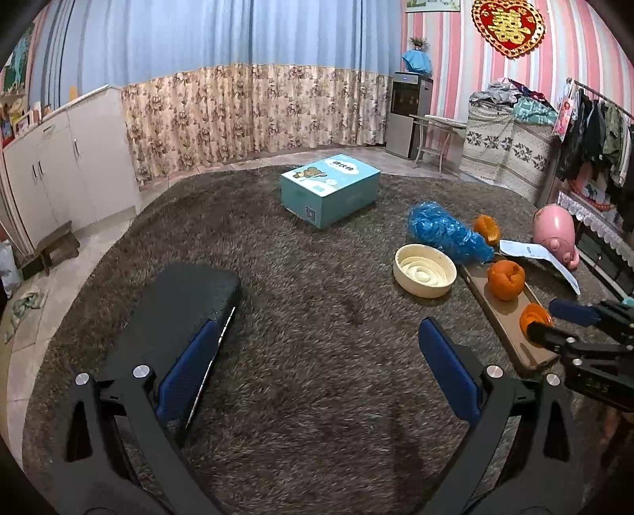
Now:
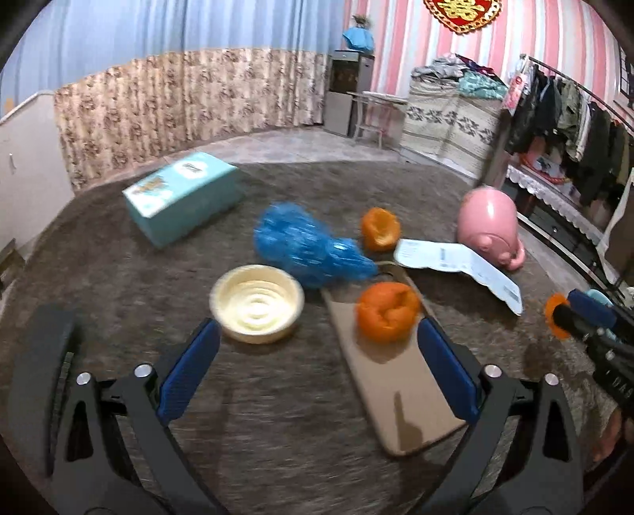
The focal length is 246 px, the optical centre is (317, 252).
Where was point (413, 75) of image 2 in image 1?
[471, 100]
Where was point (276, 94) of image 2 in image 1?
[341, 113]
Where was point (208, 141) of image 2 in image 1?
[274, 153]
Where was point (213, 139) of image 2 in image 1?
[279, 152]
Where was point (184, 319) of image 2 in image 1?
[363, 280]
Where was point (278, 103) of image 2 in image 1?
[343, 121]
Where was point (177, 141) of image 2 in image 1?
[245, 150]
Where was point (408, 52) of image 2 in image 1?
[464, 76]
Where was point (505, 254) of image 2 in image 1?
[568, 254]
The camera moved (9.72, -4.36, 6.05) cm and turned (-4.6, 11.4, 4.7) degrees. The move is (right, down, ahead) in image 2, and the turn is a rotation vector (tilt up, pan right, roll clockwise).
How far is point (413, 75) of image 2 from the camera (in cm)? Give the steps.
Same point in image 1: (471, 100)
Lens distortion: too large to triangulate
Estimated depth: about 149.6 cm
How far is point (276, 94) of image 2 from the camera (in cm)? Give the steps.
Same point in image 1: (341, 113)
Lens distortion: too large to triangulate
Estimated depth: about 217.2 cm
